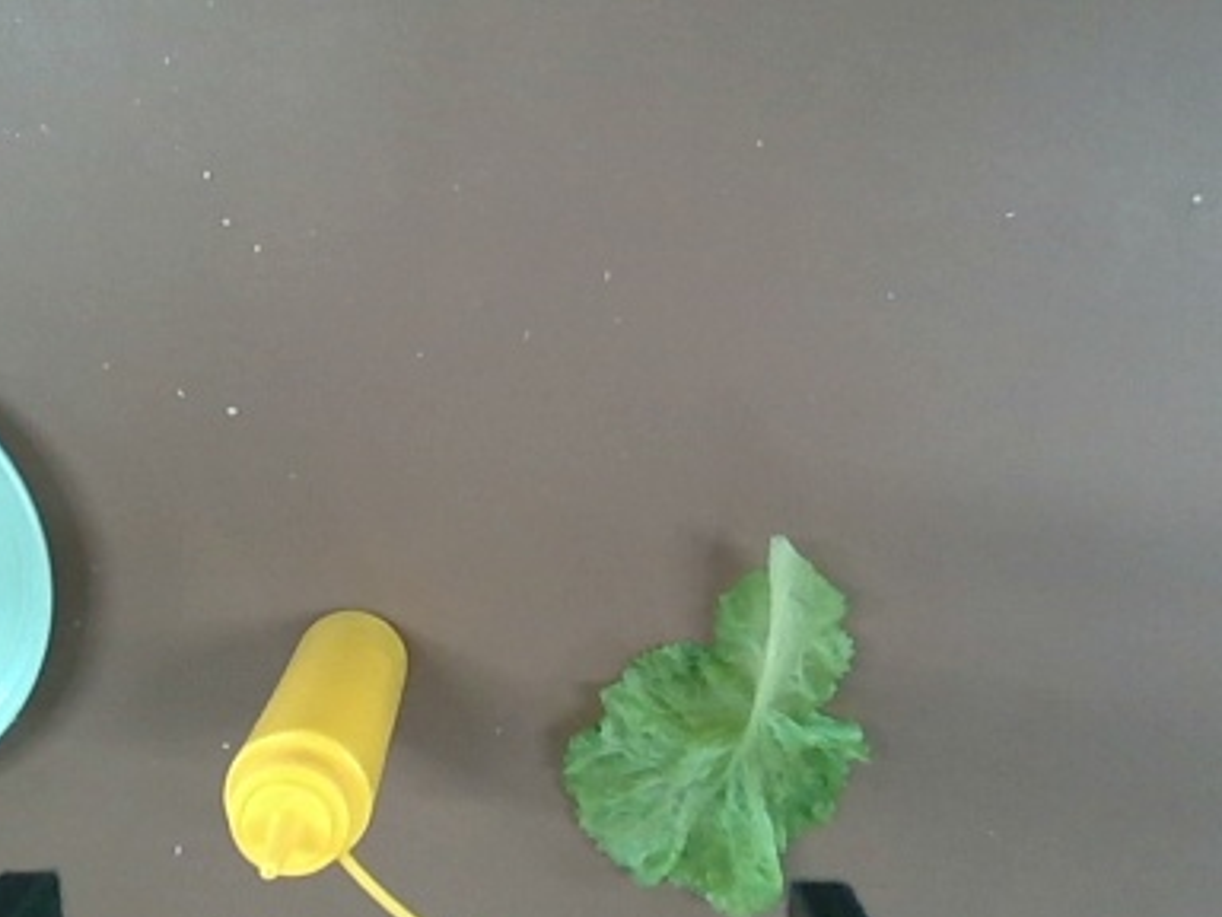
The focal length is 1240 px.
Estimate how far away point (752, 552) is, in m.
0.509
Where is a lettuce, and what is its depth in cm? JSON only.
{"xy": [717, 756], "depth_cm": 50.8}
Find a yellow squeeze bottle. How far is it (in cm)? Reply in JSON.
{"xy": [307, 772], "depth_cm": 38.0}
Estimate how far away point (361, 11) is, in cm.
47.5
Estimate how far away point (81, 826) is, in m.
0.548
